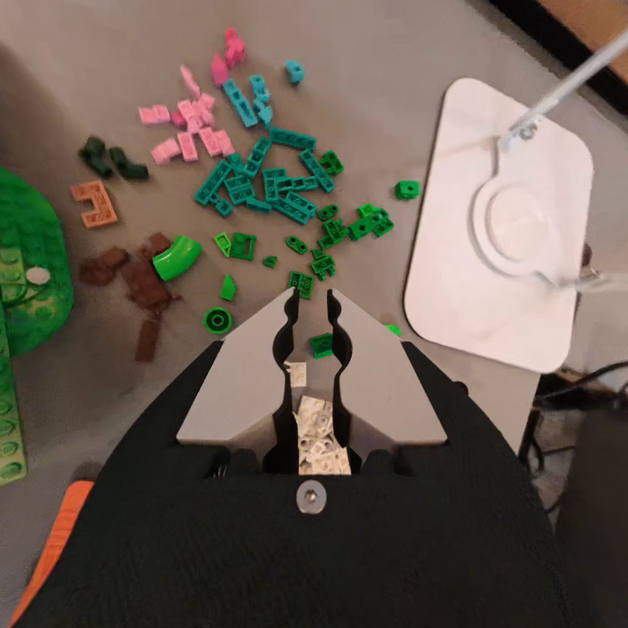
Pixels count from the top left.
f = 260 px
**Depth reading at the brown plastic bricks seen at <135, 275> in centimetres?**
14.7 cm

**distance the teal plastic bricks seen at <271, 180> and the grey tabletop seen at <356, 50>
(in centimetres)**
13.2 cm

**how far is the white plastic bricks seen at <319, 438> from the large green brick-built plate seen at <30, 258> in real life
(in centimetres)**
18.1 cm

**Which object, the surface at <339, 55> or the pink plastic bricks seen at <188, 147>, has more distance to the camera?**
the surface at <339, 55>

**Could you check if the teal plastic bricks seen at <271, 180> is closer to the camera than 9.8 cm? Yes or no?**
no

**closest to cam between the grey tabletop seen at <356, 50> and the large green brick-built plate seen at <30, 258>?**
the large green brick-built plate

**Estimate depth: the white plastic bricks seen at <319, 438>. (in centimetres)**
17.4 cm

